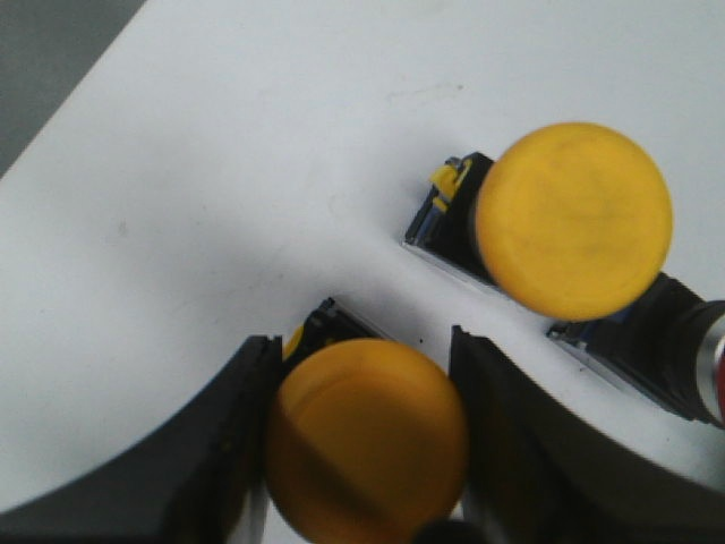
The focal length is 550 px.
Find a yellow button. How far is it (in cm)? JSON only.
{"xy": [368, 436], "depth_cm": 10.1}
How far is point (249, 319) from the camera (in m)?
0.171
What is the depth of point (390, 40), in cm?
17.7
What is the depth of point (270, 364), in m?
0.114
